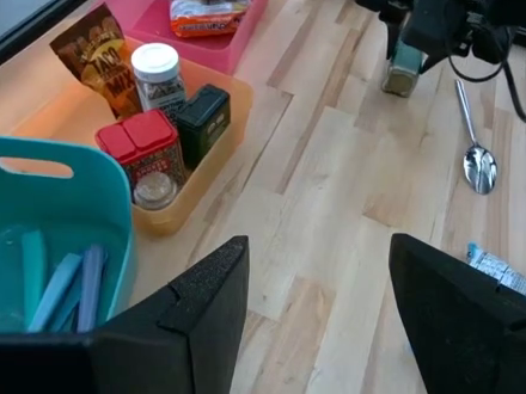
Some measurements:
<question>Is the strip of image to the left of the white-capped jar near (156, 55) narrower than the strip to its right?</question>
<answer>yes</answer>
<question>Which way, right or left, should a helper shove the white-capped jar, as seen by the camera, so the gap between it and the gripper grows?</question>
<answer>left</answer>
